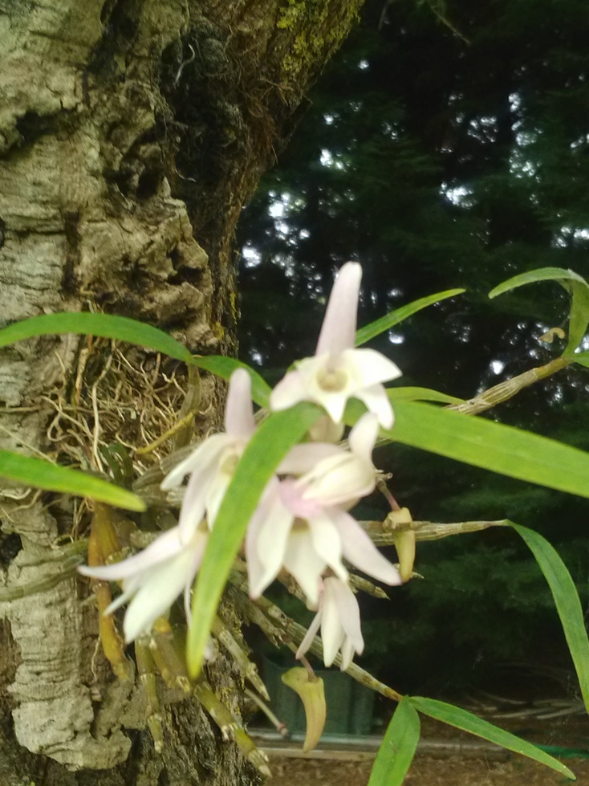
The camera sees the white orchid flower @ (x=316, y=517) at a depth of 20 centimetres.
The estimated depth of the pink tinged petal @ (x=267, y=542) from the camera is 19 centimetres.
Measured point to point, the white orchid flower @ (x=316, y=517) and the green leaf @ (x=240, y=515) are 3 centimetres apart.
The camera sees pixel (x=183, y=559) at a depth of 21 centimetres.
The orchid petal @ (x=156, y=595) and the pink tinged petal @ (x=267, y=542) sit about 3 centimetres from each other.
In this image, the depth of the orchid petal @ (x=156, y=595) is roughly 21 centimetres.
The distance from the camera to the green leaf @ (x=240, y=515) is 17 centimetres.
